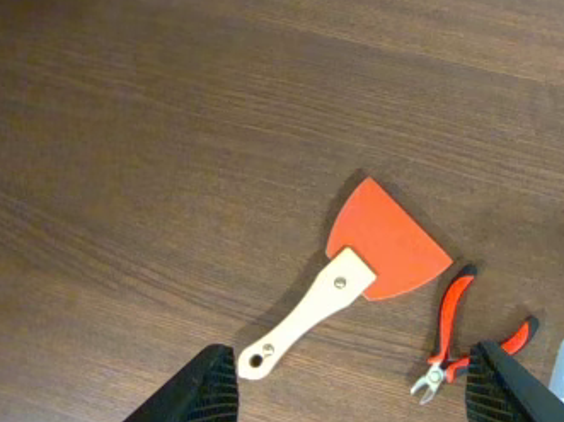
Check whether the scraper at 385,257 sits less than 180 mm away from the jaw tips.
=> nope
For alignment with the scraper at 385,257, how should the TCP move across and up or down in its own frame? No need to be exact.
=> To line the gripper up with the scraper at 385,257 in its own frame, it should move 23 mm to the right and 185 mm down.
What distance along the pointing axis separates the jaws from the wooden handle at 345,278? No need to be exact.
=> The forward offset of the wooden handle at 345,278 from the gripper's fingertips along the gripper's pointing direction is 292 mm.
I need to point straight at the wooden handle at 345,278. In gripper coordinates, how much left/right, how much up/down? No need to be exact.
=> To center the wooden handle at 345,278 on the tool axis, the gripper moves 10 mm to the left and 196 mm down.
